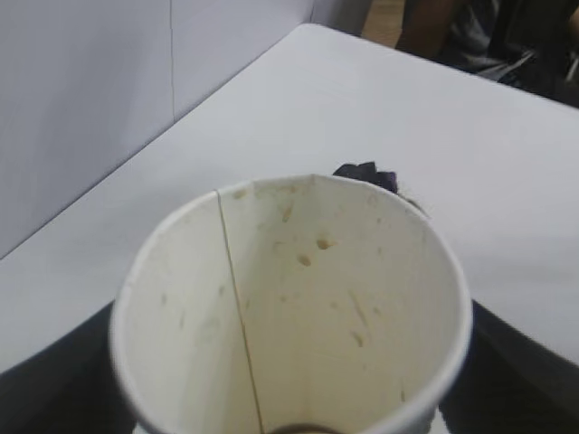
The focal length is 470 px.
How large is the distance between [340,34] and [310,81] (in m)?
0.16

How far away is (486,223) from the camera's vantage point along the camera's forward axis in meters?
0.50

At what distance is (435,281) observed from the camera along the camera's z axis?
0.342 feet

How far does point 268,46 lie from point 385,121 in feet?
0.72

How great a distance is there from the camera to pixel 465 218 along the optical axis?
19.84 inches

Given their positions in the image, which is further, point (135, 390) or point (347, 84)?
point (347, 84)

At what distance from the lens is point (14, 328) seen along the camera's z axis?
36.6 centimetres

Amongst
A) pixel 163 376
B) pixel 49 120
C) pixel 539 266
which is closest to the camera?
pixel 163 376

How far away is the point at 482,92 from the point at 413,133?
0.17 meters

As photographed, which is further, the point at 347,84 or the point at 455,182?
the point at 347,84

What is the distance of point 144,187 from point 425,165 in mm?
321

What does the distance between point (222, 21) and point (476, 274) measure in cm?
40.1

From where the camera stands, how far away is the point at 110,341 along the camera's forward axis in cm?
9.0

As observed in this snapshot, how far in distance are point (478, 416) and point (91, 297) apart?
1.202ft

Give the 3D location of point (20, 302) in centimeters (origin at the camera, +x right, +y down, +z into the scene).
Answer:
(-22.2, 7.9, 38.0)

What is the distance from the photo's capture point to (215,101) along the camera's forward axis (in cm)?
59.5

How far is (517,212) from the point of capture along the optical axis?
52.1 centimetres

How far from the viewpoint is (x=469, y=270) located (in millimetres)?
460

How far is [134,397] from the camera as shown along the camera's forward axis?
0.08 metres

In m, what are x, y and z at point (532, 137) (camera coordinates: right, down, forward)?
(0.314, -0.089, 0.621)

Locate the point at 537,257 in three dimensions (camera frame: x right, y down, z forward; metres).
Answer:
(0.248, 0.054, 0.480)

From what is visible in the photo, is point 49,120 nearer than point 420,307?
No

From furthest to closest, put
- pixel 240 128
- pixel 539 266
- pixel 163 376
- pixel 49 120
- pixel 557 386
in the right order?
pixel 240 128, pixel 539 266, pixel 49 120, pixel 163 376, pixel 557 386
